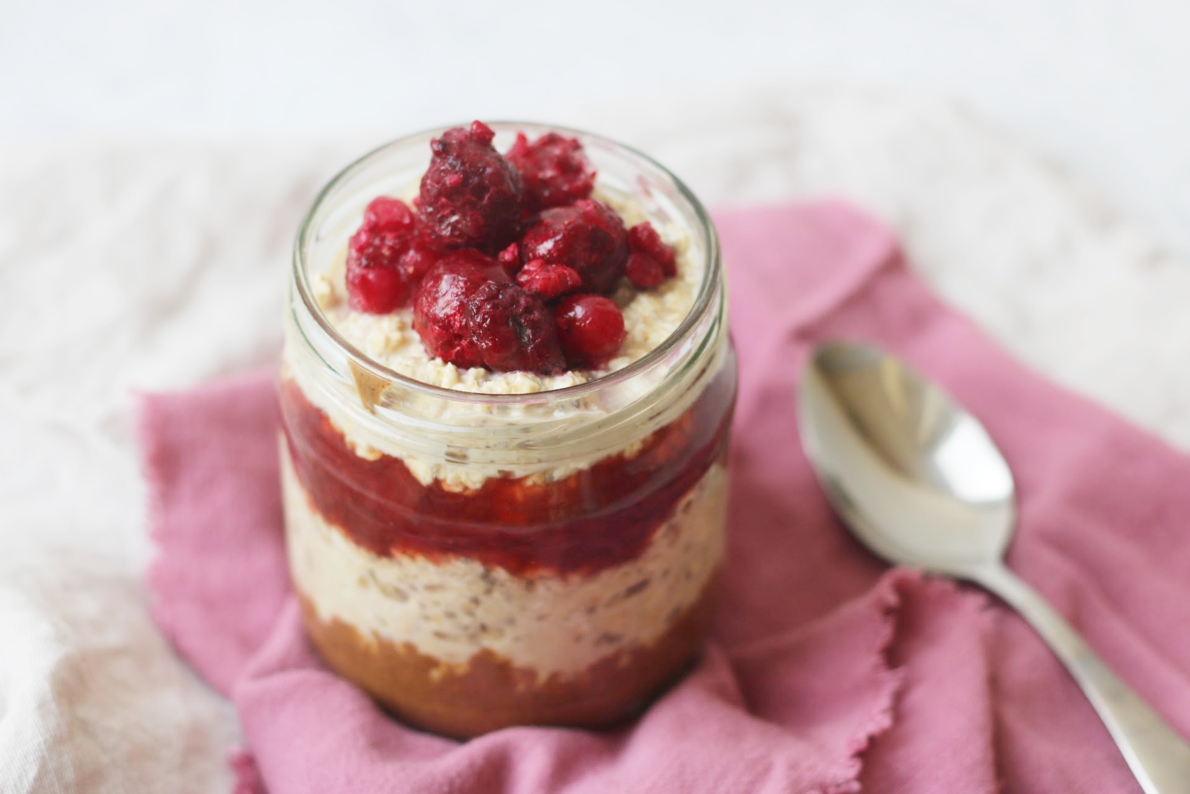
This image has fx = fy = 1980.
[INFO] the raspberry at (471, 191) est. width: 0.020 m
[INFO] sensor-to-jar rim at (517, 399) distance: 0.300 m
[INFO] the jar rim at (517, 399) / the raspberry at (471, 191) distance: 0.037 m
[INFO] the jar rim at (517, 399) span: 0.068 m
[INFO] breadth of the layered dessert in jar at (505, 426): 0.072 m
